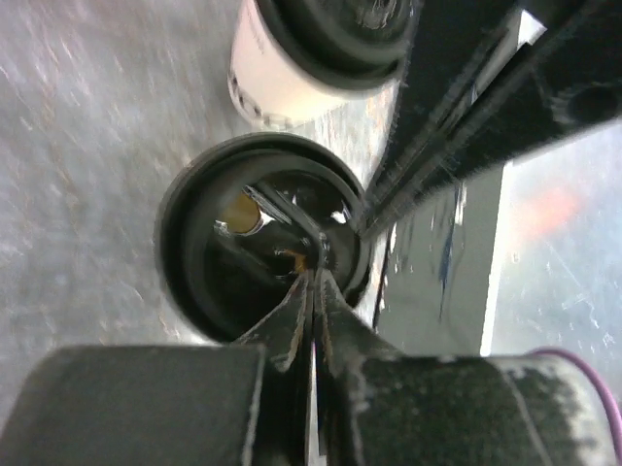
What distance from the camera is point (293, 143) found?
0.500ft

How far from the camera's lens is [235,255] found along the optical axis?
0.449ft

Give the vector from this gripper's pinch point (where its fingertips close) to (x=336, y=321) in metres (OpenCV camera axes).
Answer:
(0.007, 0.004, -0.053)

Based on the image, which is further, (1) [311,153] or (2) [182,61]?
(2) [182,61]

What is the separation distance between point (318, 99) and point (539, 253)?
31.5 cm

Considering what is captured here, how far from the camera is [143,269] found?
23.4 centimetres

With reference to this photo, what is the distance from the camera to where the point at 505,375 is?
0.03 metres

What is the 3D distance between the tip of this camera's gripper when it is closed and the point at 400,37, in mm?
120

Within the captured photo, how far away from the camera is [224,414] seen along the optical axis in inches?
1.22

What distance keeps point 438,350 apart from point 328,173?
23.5 centimetres

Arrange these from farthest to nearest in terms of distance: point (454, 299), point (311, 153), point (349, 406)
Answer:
point (454, 299) > point (311, 153) > point (349, 406)

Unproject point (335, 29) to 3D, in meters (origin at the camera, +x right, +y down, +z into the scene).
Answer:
(0.008, -0.085, 0.156)

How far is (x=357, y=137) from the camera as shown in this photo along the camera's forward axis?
12.04 inches

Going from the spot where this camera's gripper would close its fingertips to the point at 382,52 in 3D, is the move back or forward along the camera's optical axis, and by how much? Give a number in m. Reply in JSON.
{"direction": "forward", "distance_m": 0.021}

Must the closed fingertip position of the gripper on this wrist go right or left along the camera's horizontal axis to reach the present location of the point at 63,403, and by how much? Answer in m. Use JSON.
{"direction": "left", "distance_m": 0.019}

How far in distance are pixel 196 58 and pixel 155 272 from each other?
0.14 m

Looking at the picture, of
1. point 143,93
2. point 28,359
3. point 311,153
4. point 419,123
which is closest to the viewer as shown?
point 419,123

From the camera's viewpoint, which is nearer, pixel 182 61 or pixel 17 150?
pixel 17 150

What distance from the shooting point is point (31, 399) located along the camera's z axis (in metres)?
0.03

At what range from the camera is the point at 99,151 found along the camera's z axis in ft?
0.74

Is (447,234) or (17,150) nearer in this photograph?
(17,150)

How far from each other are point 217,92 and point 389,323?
0.22 metres

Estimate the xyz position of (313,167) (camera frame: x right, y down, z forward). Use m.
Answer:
(-0.001, -0.027, 0.152)

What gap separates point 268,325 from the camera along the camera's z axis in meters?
0.09

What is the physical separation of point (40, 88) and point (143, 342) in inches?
6.27

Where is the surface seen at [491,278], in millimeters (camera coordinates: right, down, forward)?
(164, 41, 356)

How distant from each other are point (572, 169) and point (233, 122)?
14.94 inches
